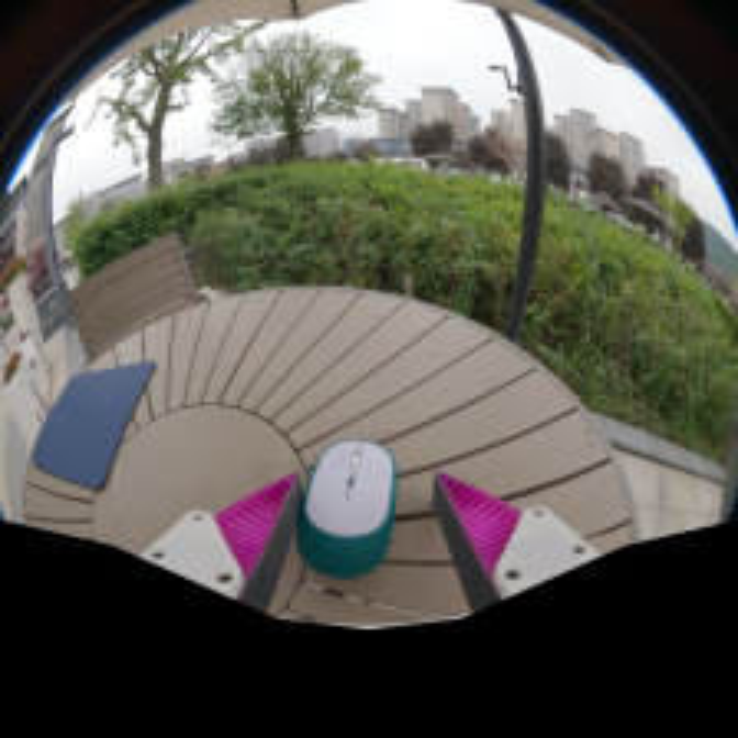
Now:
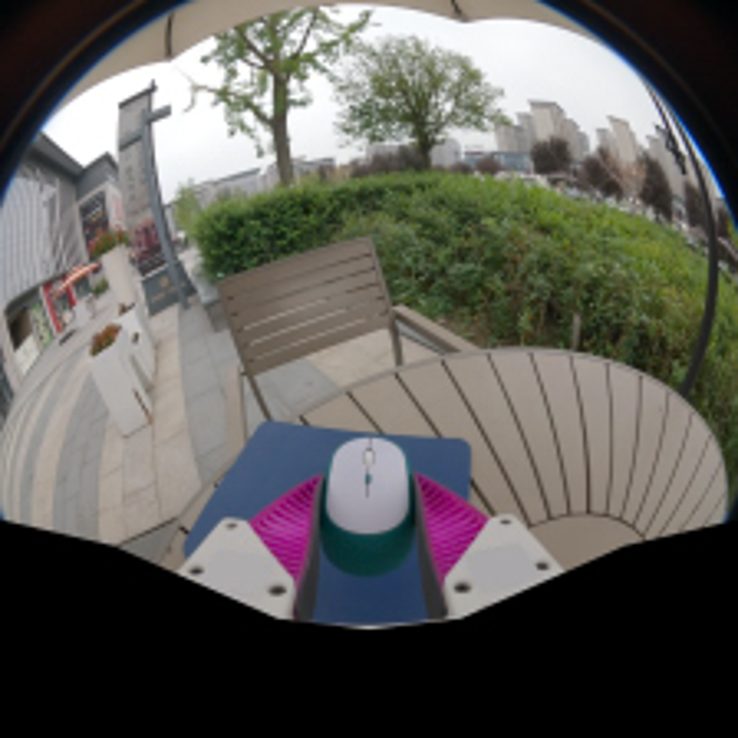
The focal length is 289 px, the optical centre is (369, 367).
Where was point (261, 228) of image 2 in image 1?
[126, 237]
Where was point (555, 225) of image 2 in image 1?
[391, 196]
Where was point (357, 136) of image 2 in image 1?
[228, 134]
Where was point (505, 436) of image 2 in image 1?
[184, 354]
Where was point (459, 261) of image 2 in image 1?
[298, 243]
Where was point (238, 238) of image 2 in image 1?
[107, 250]
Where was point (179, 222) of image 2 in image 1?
[67, 240]
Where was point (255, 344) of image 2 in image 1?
[95, 339]
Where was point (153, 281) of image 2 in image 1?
[44, 305]
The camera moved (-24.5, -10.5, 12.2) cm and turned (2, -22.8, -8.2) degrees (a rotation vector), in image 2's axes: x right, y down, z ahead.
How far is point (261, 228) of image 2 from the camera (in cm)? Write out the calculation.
In image 1: (126, 237)
Lens distortion: too large to triangulate
Depth by eye ~ 250.8 cm
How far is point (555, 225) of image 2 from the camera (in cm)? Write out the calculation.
In image 1: (391, 196)
Lens distortion: too large to triangulate
Depth by eye ~ 149.4 cm
